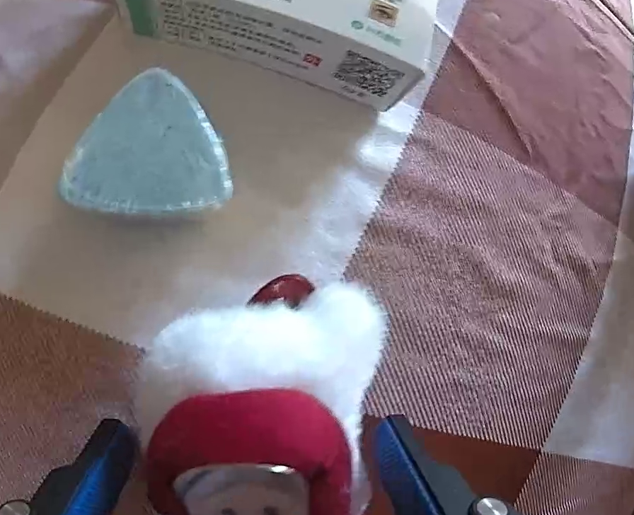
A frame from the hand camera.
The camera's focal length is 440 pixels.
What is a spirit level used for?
It is used to check whether a surface is perfectly horizontal or vertical.
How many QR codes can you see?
Just one
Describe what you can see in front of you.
A fluffy white and red plush item sits between two gripper fingers on a checked cloth, with a pale blue-green rounded triangular object and a printed white box beyond it.
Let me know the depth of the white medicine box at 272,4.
roughly 9.9 cm
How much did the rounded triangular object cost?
I can't tell from the photo.
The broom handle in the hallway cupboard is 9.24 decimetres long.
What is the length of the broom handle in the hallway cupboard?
The broom handle is 9.24 decimetres long.
